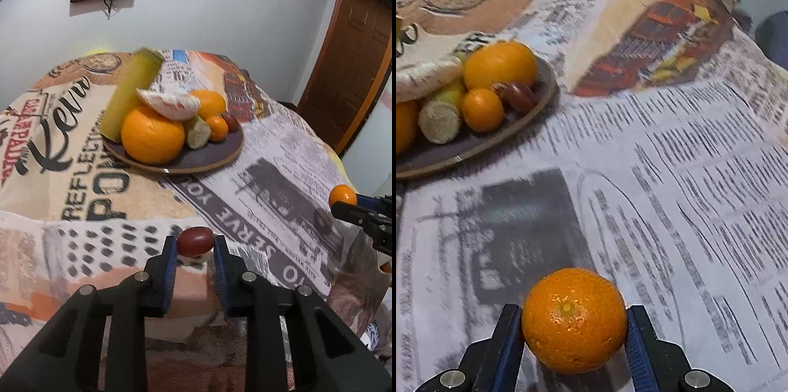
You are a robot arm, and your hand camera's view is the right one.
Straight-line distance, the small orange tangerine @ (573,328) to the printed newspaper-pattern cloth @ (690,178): 6 in.
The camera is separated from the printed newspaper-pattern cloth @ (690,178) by 8 in.
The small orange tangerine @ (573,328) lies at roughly 4 in from the camera.
